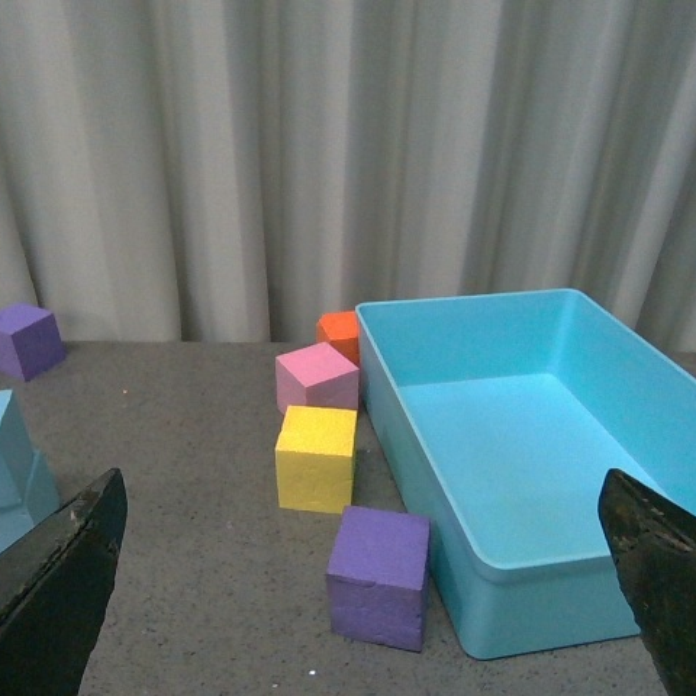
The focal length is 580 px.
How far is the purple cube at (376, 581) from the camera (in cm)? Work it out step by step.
Actual size ≈ 8.1 cm
Edges: (370, 641), (385, 511)
Apparent size = √((385 - 370)² + (641 - 511)²) = 131 px
Depth = focal length · actual size / apparent size = 580 · 8.1 / 131 = 35.9 cm
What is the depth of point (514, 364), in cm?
63.1
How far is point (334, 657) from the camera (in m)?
0.363
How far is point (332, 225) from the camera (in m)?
0.658
